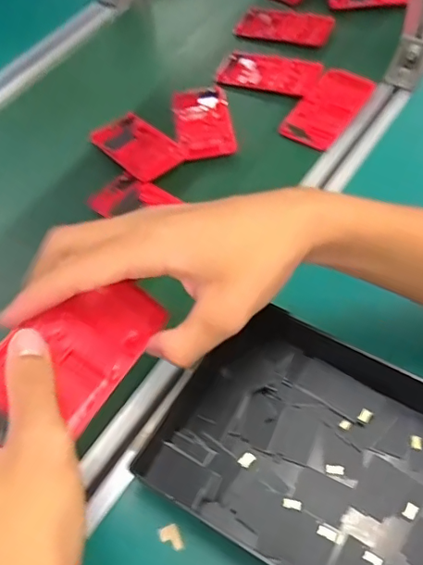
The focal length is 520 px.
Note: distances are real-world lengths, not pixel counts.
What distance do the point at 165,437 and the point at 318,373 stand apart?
12.8cm

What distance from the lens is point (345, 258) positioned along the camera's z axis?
317mm

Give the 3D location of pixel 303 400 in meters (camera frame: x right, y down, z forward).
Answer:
(0.070, 0.091, 0.393)

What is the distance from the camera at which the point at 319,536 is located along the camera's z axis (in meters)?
0.34

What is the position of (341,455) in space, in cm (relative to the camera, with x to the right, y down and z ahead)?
(9.5, 12.7, 37.4)

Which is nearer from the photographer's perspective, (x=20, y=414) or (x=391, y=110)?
(x=20, y=414)

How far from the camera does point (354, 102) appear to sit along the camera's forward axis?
0.60 metres

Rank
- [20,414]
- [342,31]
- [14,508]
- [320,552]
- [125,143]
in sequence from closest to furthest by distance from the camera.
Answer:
1. [14,508]
2. [20,414]
3. [320,552]
4. [125,143]
5. [342,31]

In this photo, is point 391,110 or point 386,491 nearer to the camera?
point 386,491

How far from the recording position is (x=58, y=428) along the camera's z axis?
23.9cm

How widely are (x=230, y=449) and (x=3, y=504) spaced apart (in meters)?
0.20

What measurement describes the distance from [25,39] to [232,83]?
1.679ft

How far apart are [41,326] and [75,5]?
2.581 ft

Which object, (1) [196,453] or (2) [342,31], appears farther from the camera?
(2) [342,31]

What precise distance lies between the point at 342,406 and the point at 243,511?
0.352ft

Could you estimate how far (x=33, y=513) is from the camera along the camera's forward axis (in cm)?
21.3

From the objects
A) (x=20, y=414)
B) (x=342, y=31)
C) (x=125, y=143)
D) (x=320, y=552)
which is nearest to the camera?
(x=20, y=414)

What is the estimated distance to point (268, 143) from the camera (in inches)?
23.17

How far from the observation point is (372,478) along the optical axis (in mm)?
363

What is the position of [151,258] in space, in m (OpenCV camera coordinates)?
(-0.031, -0.012, 0.273)

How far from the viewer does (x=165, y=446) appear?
14.47 inches

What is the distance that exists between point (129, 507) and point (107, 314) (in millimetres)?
158

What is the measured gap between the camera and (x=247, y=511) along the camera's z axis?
34.9cm
